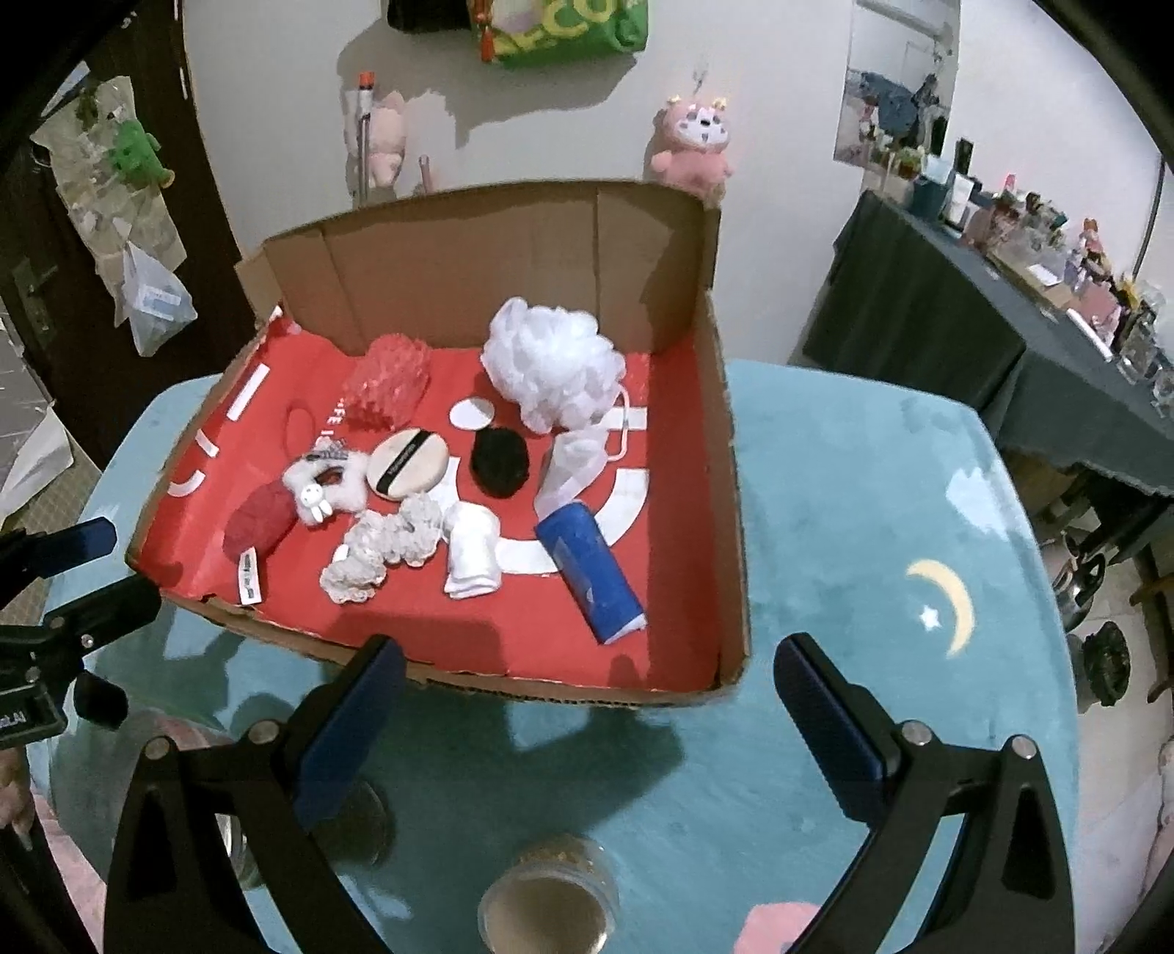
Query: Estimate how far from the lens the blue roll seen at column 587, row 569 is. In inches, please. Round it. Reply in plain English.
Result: In camera coordinates, the blue roll seen at column 587, row 569 has a depth of 9 inches.
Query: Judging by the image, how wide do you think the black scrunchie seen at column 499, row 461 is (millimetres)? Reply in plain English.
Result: In reality, the black scrunchie seen at column 499, row 461 is 35 millimetres wide.
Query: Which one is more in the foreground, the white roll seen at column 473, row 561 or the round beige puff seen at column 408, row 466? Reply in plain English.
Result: Of the two, the white roll seen at column 473, row 561 and the round beige puff seen at column 408, row 466, the one nearest the camera is the white roll.
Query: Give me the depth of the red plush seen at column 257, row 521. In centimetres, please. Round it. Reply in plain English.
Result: The distance from the camera to the red plush seen at column 257, row 521 is 22 centimetres.
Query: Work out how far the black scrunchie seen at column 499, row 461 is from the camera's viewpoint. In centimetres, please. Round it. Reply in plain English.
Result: In camera coordinates, the black scrunchie seen at column 499, row 461 has a depth of 24 centimetres.
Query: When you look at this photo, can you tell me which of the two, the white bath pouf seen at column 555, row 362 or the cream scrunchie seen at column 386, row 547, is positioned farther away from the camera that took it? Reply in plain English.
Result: For the white bath pouf seen at column 555, row 362 versus the cream scrunchie seen at column 386, row 547, the deeper object is the white bath pouf.
